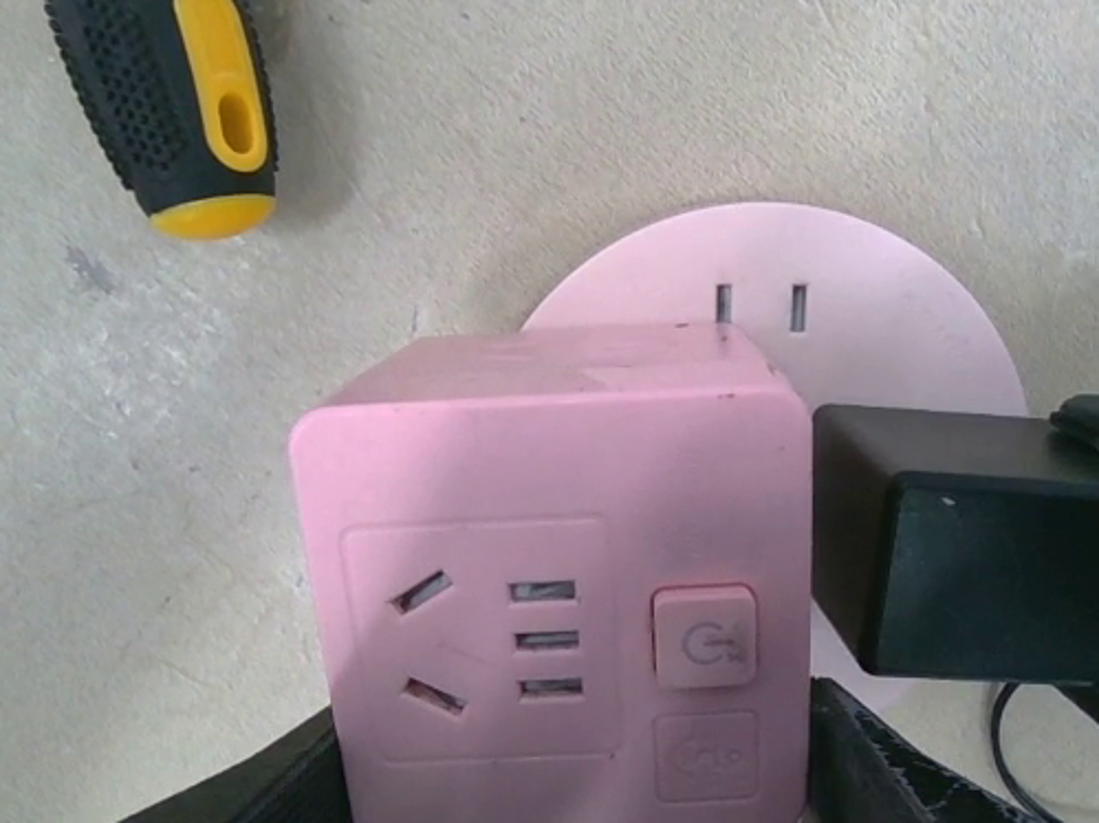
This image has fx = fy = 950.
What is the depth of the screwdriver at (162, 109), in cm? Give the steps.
True size ≈ 2.8 cm
Edges: (94, 135), (264, 73)
Apparent size = √((264 - 94)² + (135 - 73)²) = 181 px
Depth = focal length × true size / apparent size = 950 × 2.8 / 181 = 14.7 cm
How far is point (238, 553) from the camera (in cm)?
20.1
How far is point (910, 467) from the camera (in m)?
0.125
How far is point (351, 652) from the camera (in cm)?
10.9
